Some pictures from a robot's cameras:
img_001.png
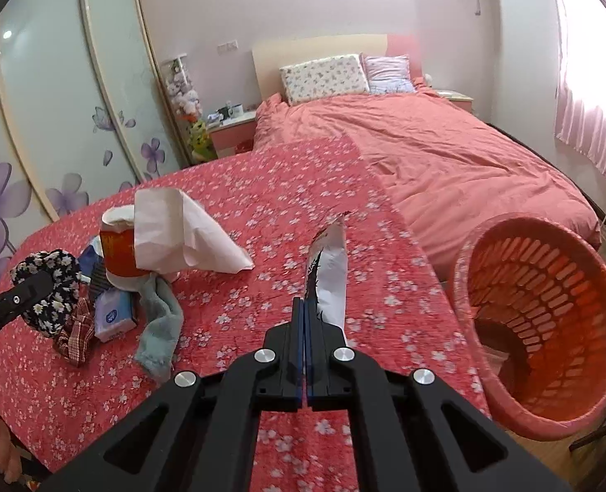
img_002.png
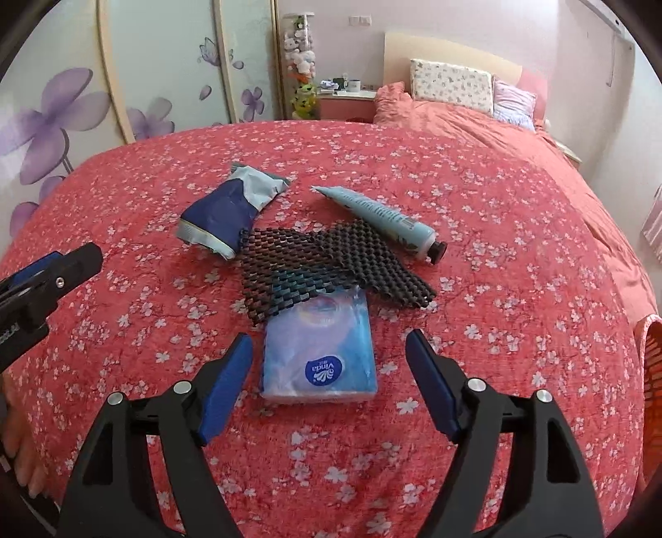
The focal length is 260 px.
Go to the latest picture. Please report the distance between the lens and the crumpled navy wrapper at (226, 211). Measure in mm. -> From where the picture was taken, the crumpled navy wrapper at (226, 211) is about 158 mm away.
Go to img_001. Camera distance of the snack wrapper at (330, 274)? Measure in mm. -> Measured from the camera, the snack wrapper at (330, 274) is 119 mm away.
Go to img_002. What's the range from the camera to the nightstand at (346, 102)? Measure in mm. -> The depth of the nightstand at (346, 102) is 1529 mm.
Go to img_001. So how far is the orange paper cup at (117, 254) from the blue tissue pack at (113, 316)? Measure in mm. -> The distance separating the orange paper cup at (117, 254) and the blue tissue pack at (113, 316) is roughly 63 mm.
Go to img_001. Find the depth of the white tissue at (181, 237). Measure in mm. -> The white tissue at (181, 237) sits 199 mm from the camera.
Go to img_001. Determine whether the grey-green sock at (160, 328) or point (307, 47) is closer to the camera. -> In the comparison between the grey-green sock at (160, 328) and point (307, 47), the closer to the camera is the grey-green sock at (160, 328).
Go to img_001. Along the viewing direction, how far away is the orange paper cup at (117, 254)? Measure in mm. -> The orange paper cup at (117, 254) appears at a camera distance of 200 mm.
